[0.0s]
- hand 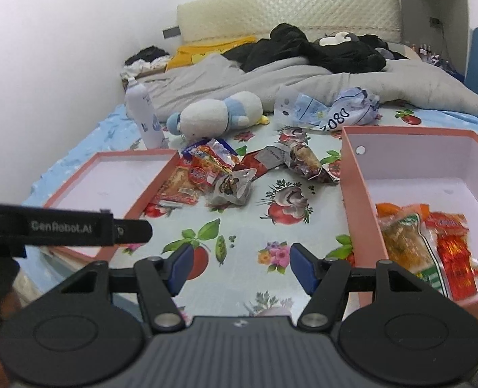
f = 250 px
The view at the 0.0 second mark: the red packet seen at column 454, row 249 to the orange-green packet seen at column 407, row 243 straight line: 9.9 centimeters
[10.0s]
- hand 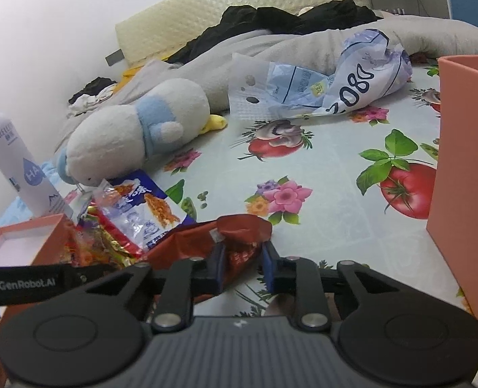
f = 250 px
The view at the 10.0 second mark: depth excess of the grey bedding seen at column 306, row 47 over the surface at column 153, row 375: 35.8 centimeters
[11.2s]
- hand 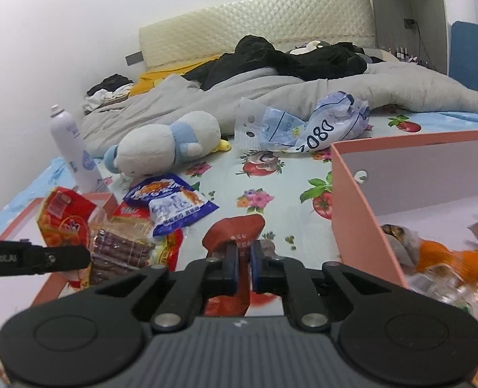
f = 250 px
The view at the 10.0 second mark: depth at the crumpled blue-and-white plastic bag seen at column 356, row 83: 26.6 centimeters
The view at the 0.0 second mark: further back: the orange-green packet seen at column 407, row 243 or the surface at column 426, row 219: The surface at column 426, row 219
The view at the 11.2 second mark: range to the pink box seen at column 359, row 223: 18.7 centimeters
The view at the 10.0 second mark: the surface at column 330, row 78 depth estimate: 32.6 centimeters
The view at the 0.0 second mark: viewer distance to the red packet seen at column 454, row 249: 25.6 centimeters
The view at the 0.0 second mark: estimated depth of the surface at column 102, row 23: 140.0 centimeters
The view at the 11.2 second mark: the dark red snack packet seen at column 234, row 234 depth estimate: 14.1 centimeters
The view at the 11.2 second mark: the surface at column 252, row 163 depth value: 48.5 centimeters
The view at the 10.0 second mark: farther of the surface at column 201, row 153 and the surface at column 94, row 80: The surface at column 94, row 80
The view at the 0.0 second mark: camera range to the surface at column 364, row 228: 27.4 centimeters
